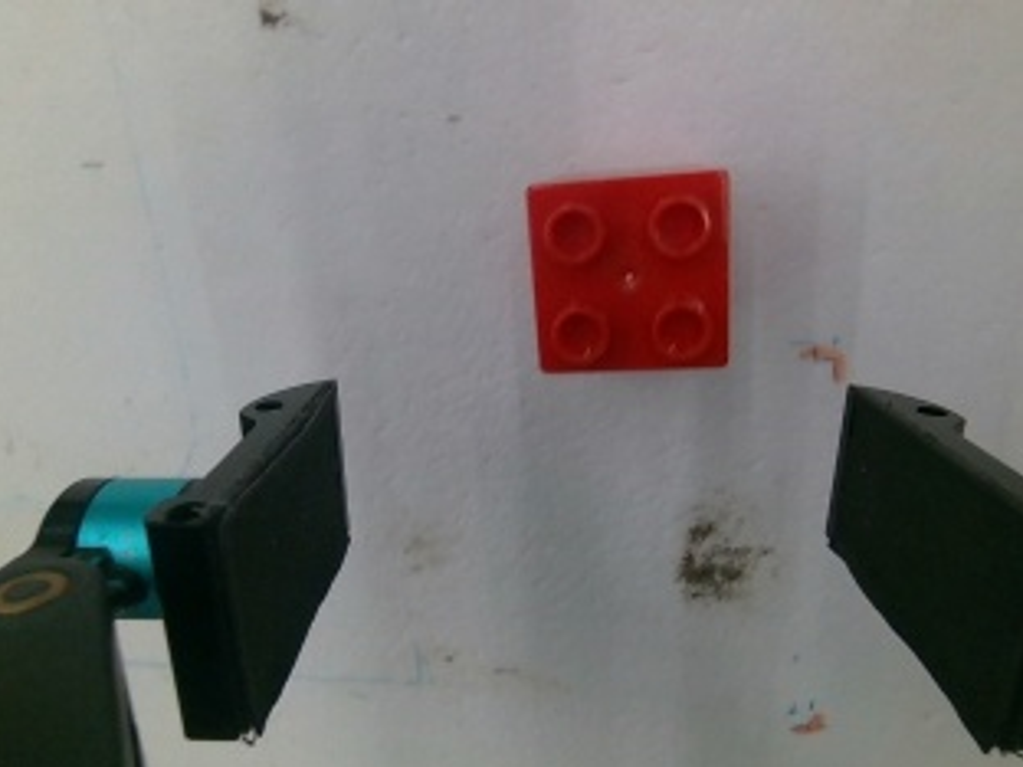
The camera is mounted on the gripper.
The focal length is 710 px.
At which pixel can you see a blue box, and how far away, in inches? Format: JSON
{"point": null, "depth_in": null}
